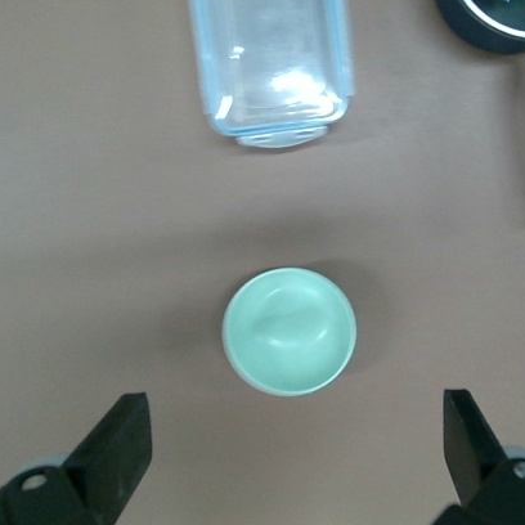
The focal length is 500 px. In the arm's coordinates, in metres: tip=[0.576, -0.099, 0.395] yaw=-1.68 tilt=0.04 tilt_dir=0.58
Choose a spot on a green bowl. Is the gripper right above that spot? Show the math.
Green bowl: pixel (291, 331)
Where the gripper would land: (325, 241)
Error right in the image ≈ -0.039 m
Error up in the image ≈ -0.097 m
Image right, in the arm's axes = (cos(yaw), sin(yaw)) = (cos(-1.68), sin(-1.68)) = (-0.109, -0.994)
Image up, in the arm's axes = (-sin(yaw), cos(yaw)) = (0.994, -0.109)
Move = error right × image right + error up × image up = -0.039 × (-0.109, -0.994) + (-0.097) × (0.994, -0.109) = (-0.092, 0.049) m
New position = tip + move = (0.576, -0.099) + (-0.092, 0.049) = (0.484, -0.050) m
Distance to move = √((-0.092)² + 0.049²) = 0.104 m
Lined up (within 0.02 m)? 0.104 ≥ 0.02, so no
